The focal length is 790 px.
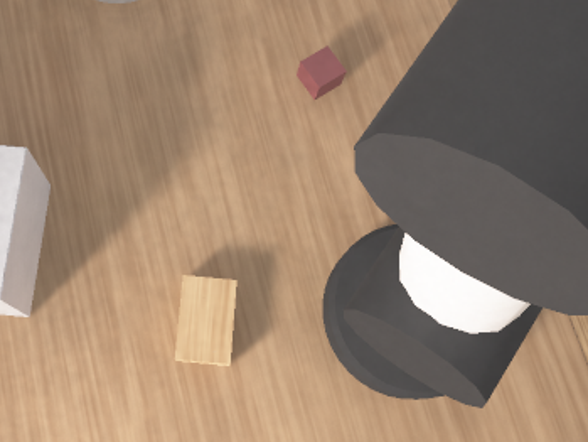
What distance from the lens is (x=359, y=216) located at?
60.4 cm

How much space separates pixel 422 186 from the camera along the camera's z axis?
0.252 metres

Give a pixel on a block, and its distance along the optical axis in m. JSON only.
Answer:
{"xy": [206, 321], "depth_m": 0.551}

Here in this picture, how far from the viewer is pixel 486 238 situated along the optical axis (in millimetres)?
258

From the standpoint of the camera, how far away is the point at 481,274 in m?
0.287

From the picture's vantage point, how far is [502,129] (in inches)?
8.56

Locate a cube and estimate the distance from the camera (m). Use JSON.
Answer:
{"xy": [320, 73], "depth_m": 0.600}
